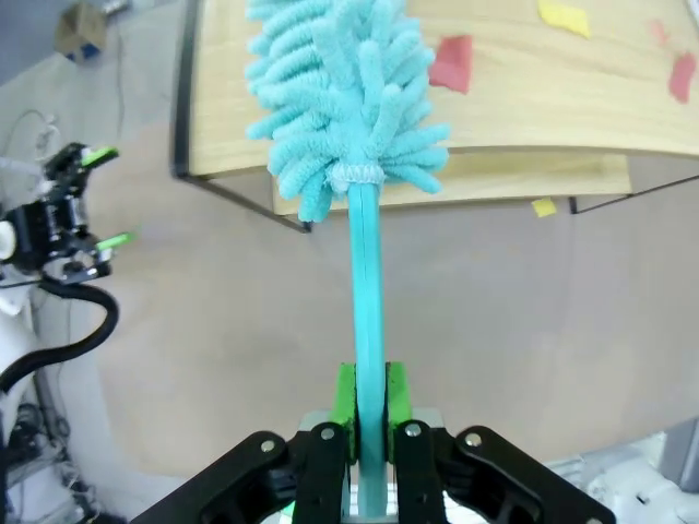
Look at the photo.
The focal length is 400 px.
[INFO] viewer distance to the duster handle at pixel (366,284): 12 centimetres
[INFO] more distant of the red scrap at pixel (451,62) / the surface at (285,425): The surface at (285,425)
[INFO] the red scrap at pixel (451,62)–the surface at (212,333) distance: 50 centimetres
